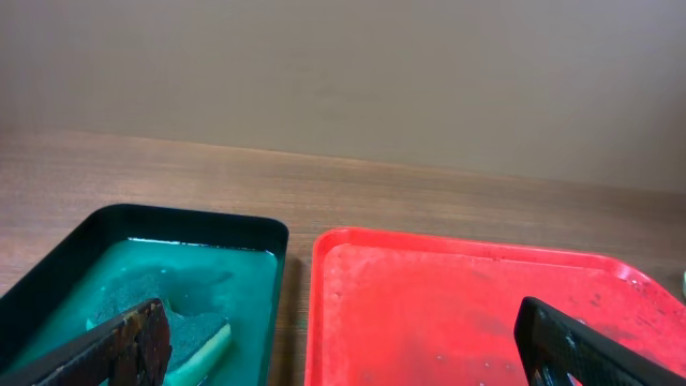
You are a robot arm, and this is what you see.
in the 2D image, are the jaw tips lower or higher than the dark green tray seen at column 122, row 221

lower

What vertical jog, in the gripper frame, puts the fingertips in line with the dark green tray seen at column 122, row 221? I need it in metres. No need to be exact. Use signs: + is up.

-0.10

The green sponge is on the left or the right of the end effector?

left

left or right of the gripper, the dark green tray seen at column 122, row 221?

left

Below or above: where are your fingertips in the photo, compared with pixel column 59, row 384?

above

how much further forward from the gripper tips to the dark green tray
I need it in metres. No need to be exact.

0.23

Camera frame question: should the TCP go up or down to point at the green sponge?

down

